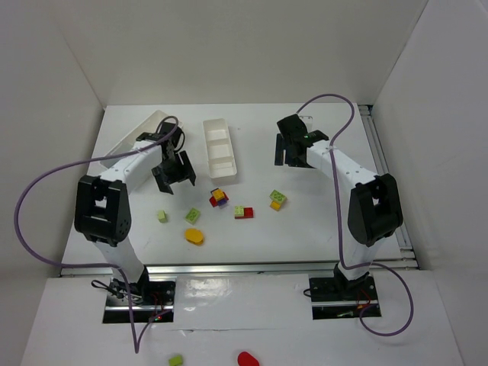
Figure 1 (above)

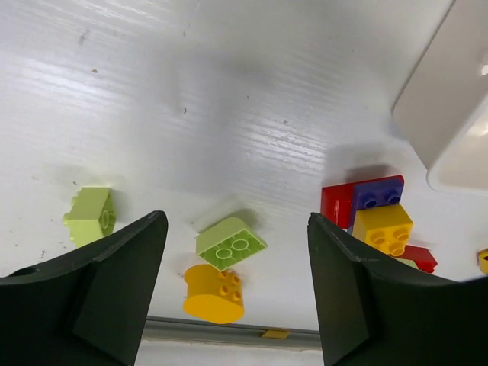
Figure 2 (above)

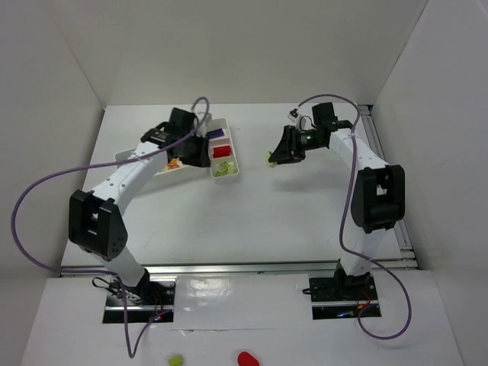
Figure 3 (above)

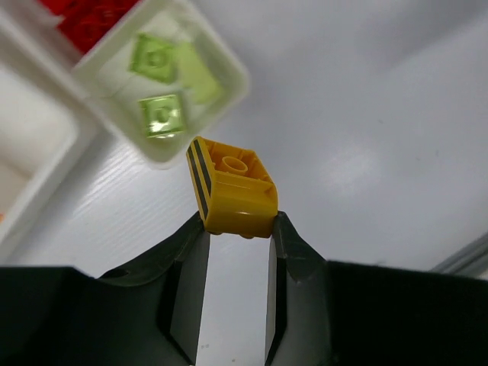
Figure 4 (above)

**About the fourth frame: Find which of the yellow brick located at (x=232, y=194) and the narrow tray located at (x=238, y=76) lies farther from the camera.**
narrow tray

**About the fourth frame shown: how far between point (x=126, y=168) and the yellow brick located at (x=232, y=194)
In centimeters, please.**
17.9

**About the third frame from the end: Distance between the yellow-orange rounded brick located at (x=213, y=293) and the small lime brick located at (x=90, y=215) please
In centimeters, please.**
12.3

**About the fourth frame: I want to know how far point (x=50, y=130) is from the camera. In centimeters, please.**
25.5

